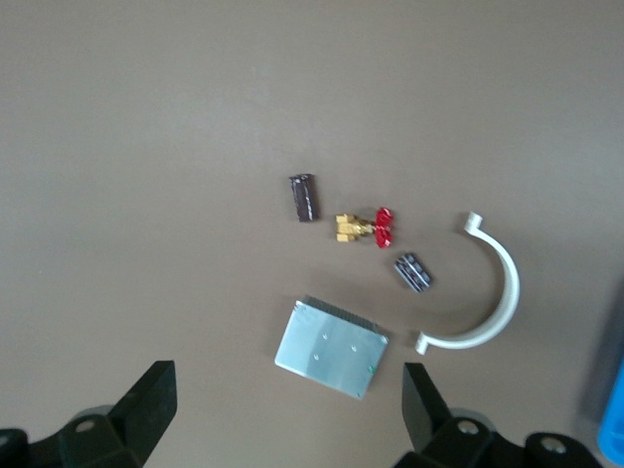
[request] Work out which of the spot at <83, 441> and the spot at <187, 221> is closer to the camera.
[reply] the spot at <83, 441>
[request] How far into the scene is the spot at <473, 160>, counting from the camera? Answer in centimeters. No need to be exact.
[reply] about 49 centimetres
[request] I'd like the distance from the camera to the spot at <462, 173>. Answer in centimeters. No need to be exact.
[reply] about 50 centimetres
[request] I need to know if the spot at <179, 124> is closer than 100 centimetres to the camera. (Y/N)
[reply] Y
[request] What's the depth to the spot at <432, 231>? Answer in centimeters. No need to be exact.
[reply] about 51 centimetres
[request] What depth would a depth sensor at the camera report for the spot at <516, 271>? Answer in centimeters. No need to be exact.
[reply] about 48 centimetres
